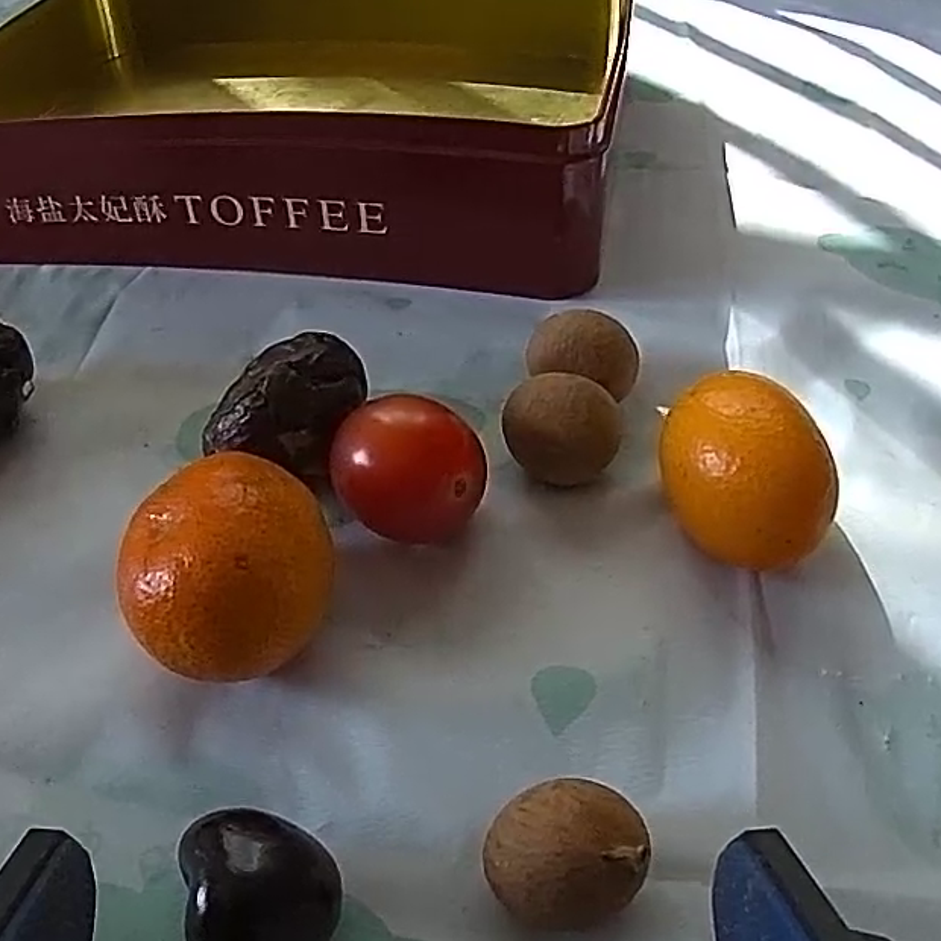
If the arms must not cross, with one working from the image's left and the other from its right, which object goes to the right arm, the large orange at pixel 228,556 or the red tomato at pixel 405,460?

the red tomato

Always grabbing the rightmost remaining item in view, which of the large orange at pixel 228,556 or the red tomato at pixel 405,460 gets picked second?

the large orange

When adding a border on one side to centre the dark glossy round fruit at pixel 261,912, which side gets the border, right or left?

left

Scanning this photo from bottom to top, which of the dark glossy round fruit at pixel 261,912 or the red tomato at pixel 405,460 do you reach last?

the red tomato

